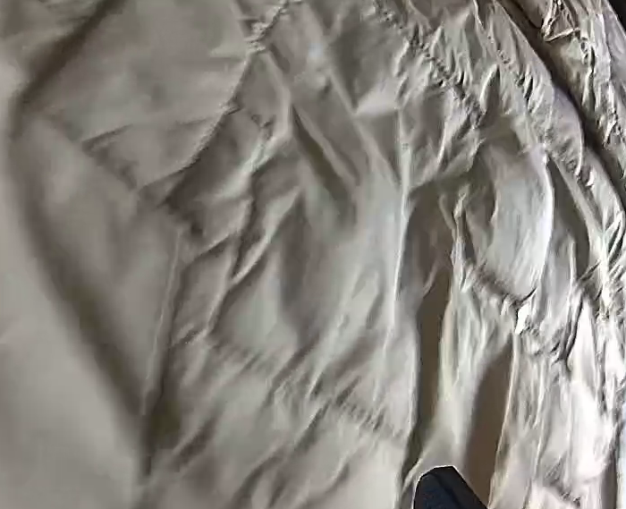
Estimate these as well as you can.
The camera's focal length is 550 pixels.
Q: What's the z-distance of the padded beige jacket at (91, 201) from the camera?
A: 0.087 m
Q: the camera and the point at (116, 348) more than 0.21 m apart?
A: No
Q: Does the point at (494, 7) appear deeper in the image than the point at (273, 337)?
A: Yes
